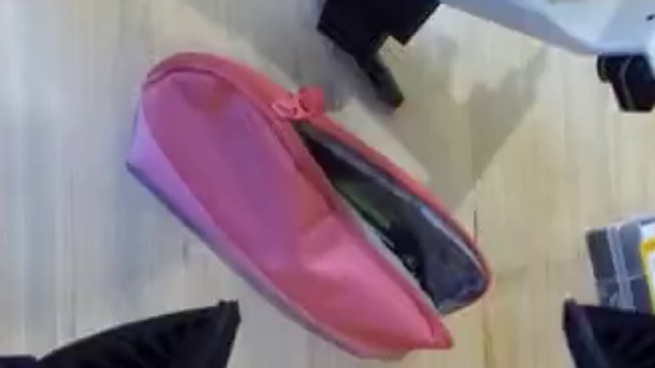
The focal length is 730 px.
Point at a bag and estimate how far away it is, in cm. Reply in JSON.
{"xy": [313, 215], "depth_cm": 40.1}
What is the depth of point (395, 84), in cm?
50.5
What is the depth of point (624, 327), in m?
0.162
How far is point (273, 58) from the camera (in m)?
0.479
